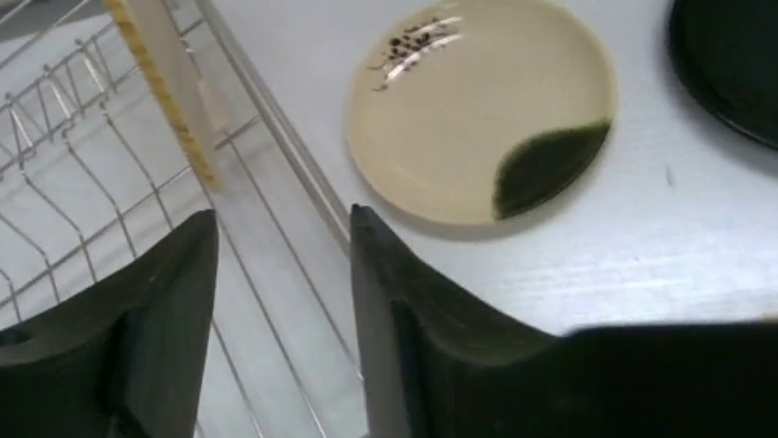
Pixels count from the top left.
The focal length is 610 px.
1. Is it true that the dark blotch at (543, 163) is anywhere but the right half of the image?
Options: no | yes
no
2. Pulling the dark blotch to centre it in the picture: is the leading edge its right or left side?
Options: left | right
left
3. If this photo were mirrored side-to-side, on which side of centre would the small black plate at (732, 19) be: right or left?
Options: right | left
left
